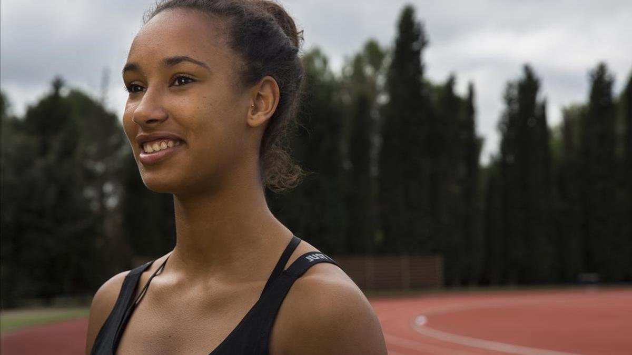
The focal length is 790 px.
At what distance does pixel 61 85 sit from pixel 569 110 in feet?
121

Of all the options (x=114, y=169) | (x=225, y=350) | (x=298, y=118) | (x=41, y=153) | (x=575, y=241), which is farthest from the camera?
(x=575, y=241)

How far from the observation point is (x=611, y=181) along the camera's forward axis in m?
36.4

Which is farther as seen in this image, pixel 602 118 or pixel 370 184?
pixel 602 118

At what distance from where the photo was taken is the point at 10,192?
21.9 meters

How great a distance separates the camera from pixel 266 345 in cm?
145

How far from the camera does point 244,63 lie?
1610 millimetres

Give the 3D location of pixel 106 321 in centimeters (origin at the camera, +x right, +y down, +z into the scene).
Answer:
(-49, 34, 186)

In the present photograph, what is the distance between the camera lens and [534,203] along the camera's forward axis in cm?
3562

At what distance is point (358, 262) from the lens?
29828 millimetres

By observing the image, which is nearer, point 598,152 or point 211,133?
point 211,133

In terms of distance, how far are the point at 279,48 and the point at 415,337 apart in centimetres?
1492

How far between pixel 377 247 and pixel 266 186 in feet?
95.8

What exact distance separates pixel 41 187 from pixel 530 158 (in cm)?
2168

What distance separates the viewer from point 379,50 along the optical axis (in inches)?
1748

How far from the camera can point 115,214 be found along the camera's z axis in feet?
97.5

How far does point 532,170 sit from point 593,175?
3.18m

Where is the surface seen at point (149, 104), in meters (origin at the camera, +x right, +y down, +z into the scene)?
(-0.33, -0.15, 1.57)

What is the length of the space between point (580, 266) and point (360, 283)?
12.5 metres

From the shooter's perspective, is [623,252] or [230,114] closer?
[230,114]

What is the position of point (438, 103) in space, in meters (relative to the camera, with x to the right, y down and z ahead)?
(5.22, -3.15, 33.56)

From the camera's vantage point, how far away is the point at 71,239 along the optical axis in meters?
23.9

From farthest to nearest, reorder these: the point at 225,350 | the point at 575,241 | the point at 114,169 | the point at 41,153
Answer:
1. the point at 575,241
2. the point at 114,169
3. the point at 41,153
4. the point at 225,350
